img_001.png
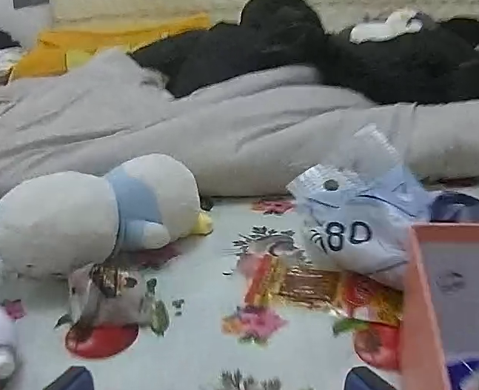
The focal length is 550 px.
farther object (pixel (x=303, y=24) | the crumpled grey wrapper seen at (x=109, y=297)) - pixel (x=303, y=24)
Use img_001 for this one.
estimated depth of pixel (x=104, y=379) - 423 millimeters
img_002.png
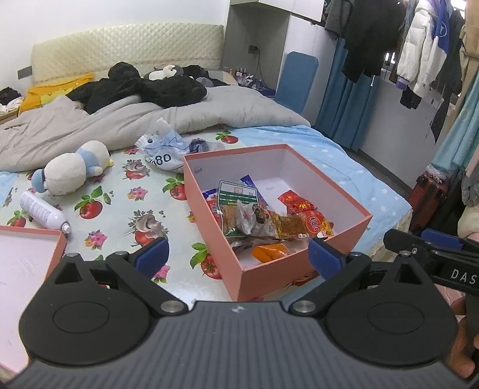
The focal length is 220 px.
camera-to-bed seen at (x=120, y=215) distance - 492 millimeters
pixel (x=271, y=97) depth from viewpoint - 2003 millimeters
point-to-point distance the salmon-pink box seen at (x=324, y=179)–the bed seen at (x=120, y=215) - 510 millimeters
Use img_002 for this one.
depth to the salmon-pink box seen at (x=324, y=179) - 524 millimeters
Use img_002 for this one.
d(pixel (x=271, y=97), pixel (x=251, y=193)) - 1731 millimeters
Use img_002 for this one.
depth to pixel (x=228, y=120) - 924 millimeters
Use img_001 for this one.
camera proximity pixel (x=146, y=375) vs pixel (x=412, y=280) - pixel (x=412, y=280)
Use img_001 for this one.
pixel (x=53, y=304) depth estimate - 527 millimeters
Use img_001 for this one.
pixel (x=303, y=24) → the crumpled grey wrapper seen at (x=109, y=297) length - 766 millimeters
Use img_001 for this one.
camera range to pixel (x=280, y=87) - 905 millimeters
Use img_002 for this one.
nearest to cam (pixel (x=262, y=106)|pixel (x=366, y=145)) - pixel (x=262, y=106)
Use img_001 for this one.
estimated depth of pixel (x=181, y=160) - 705 millimeters
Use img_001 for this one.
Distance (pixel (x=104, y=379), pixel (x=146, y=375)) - 36 millimeters
